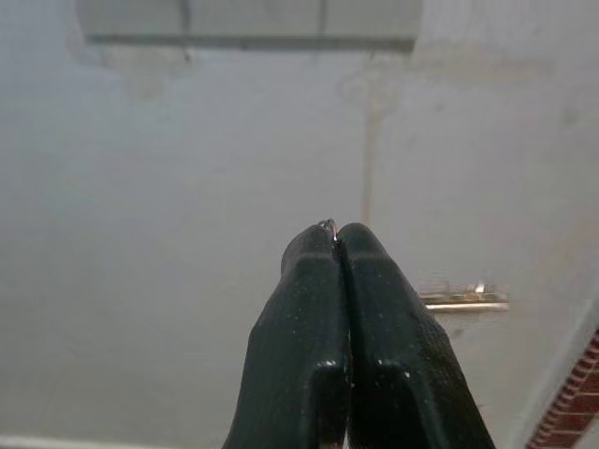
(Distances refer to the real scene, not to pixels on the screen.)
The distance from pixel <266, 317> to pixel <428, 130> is 33.3 centimeters.
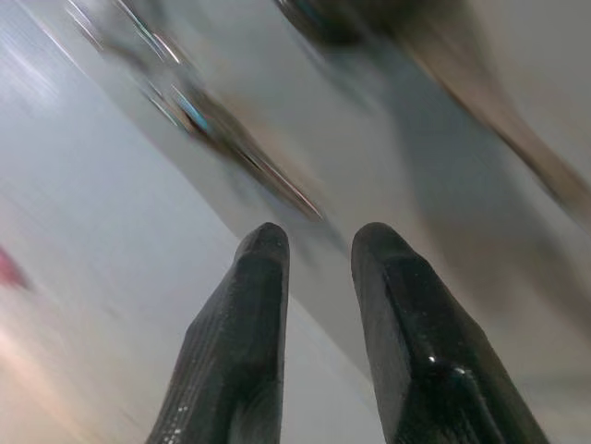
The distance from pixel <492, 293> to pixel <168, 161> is 12.9 centimeters.
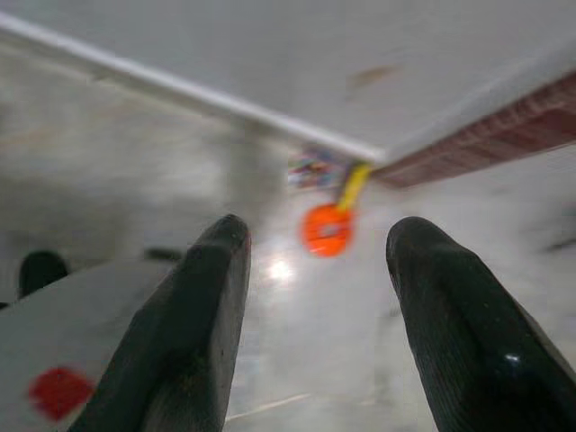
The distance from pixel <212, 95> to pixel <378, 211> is 34.2 centimeters.
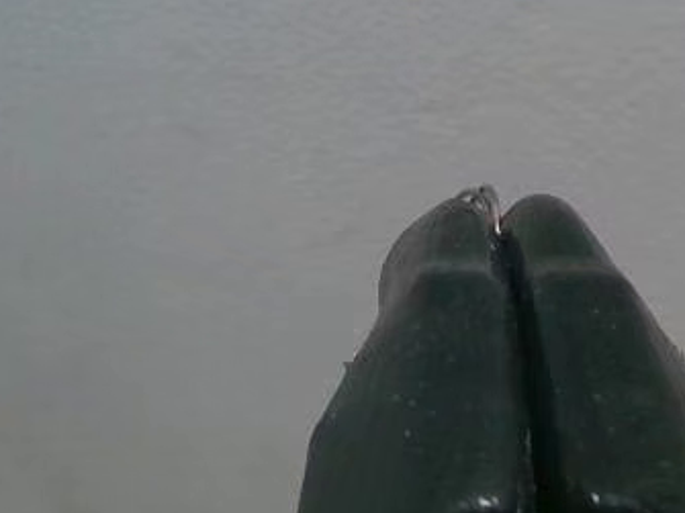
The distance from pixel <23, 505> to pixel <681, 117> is 54.1 centimeters.
